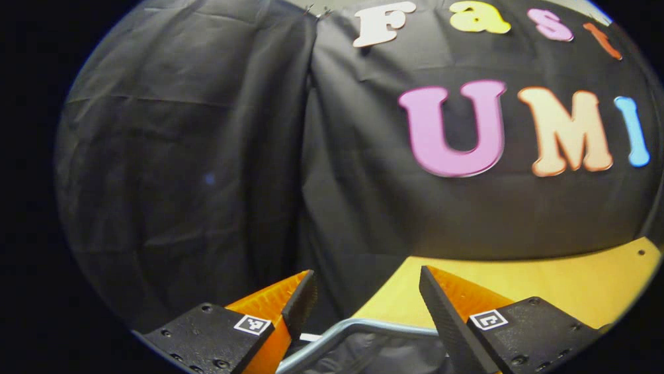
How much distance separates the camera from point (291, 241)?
0.744 meters

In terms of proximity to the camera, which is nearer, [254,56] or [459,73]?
[459,73]

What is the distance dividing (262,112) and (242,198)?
0.315 meters

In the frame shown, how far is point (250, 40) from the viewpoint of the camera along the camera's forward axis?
1.741ft

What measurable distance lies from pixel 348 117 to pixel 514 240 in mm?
735

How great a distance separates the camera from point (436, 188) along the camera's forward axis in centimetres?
56.5

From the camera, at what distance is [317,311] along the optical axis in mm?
765

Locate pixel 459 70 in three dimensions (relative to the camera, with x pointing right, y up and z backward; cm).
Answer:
(36.2, 39.2, -44.8)

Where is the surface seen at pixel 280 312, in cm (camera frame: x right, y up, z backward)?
(-3.0, -7.3, -8.9)

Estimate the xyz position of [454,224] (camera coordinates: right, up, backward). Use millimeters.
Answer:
(370, -135, -564)

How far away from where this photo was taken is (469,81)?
44.1 centimetres

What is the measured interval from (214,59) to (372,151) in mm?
616

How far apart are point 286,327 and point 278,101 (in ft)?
2.424

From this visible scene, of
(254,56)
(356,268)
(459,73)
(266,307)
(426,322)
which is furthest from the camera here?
(356,268)

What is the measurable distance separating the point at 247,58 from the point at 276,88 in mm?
169

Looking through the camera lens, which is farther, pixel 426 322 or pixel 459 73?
pixel 459 73

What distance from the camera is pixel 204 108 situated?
0.475 m

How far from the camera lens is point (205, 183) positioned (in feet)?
1.637

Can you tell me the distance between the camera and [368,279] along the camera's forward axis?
768mm

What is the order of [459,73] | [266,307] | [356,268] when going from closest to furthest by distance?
[266,307], [459,73], [356,268]

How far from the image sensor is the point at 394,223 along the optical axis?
2.182ft

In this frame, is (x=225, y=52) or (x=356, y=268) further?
(x=356, y=268)

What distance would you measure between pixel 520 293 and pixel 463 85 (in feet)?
2.216
